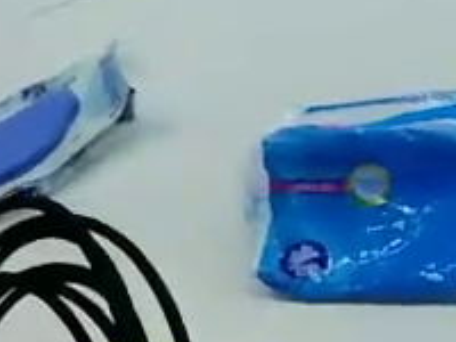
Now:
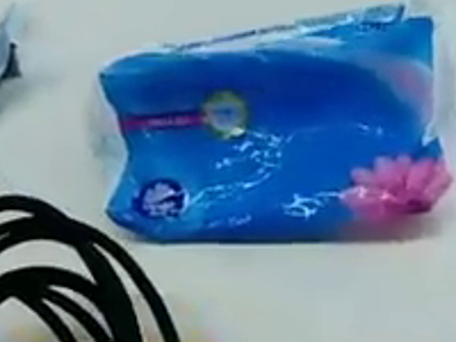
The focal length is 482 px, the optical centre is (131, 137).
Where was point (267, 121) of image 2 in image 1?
[406, 194]
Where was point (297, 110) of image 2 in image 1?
[432, 185]
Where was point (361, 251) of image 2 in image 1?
out of view
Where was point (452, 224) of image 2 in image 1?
out of view
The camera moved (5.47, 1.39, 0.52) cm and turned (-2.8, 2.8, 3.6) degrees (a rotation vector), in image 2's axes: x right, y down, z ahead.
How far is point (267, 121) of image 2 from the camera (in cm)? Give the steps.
Match in image 1: (406, 194)
Lens distortion: too large to triangulate
Estimated depth ≈ 17.8 cm
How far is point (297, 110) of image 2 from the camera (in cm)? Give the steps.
Match in image 1: (432, 185)
Lens distortion: too large to triangulate
Estimated depth ≈ 17.2 cm
